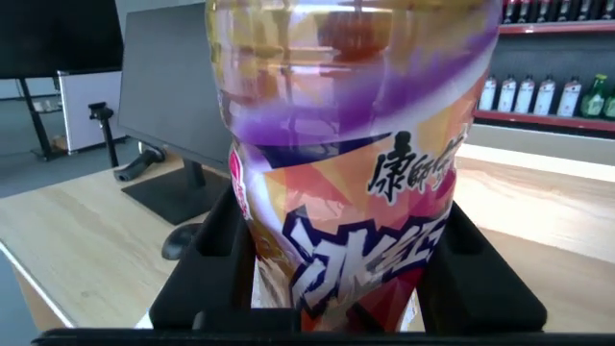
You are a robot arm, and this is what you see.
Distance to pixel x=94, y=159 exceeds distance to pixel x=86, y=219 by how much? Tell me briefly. Seen from the camera, pixel x=94, y=159 lies further off than pixel x=86, y=219 by about 2.391 m.
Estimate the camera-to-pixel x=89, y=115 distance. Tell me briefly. The z-distance from the camera to pixel x=89, y=115 is 1.039 m.
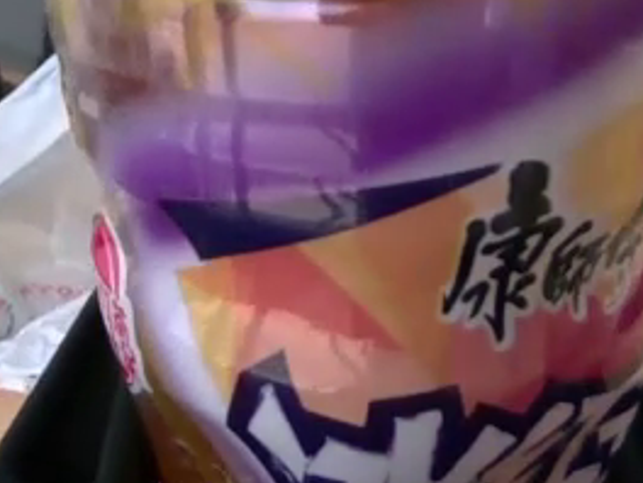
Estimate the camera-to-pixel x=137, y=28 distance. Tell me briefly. The z-distance from the camera to pixel x=137, y=28 is 0.062 m.
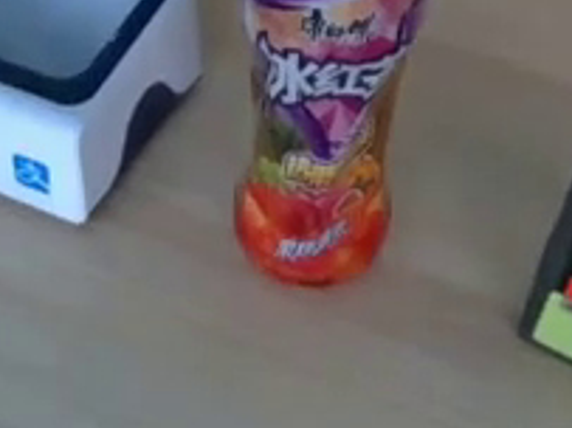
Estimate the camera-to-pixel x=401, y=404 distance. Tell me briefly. The z-distance from the camera to pixel x=401, y=404 is 0.346 m.
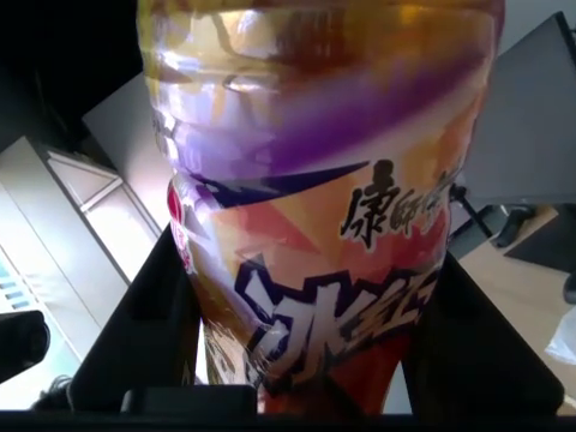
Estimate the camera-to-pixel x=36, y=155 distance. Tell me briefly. The z-distance from the camera to pixel x=36, y=155 is 2.399 m.
